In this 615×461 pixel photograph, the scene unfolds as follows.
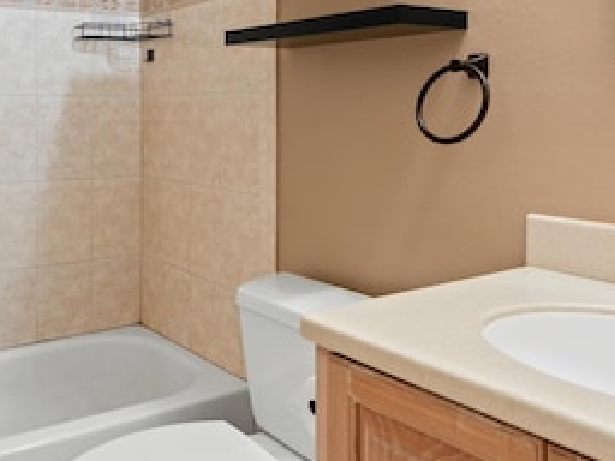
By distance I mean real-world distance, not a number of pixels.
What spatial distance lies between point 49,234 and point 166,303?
0.48m

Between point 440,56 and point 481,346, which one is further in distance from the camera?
point 440,56

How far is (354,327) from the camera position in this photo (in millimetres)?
988

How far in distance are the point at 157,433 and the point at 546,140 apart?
3.39 feet

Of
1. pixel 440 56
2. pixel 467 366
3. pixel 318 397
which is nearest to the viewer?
pixel 467 366

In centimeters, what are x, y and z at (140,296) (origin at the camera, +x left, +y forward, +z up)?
(64, 273, -24)

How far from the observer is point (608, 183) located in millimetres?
1292

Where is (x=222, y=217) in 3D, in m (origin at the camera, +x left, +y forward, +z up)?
(0.27, 2.24, 0.05)

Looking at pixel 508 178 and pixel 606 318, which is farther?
pixel 508 178

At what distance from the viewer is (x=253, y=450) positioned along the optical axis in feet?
5.39

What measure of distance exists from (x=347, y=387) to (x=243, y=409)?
124 centimetres

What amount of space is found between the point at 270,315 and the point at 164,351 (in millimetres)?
892

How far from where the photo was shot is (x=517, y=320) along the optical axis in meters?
1.12

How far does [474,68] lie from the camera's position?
4.69ft

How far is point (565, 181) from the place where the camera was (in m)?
1.35

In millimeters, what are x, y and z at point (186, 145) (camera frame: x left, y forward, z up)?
(412, 2383, 289)

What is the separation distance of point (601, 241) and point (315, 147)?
2.57ft

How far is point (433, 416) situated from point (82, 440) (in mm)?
1228

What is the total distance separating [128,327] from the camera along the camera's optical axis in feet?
8.85

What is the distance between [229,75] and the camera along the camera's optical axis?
84.1 inches

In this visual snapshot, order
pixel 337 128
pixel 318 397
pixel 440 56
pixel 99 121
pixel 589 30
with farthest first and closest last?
1. pixel 99 121
2. pixel 337 128
3. pixel 440 56
4. pixel 589 30
5. pixel 318 397

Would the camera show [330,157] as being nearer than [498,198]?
No

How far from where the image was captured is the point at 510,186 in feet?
4.72
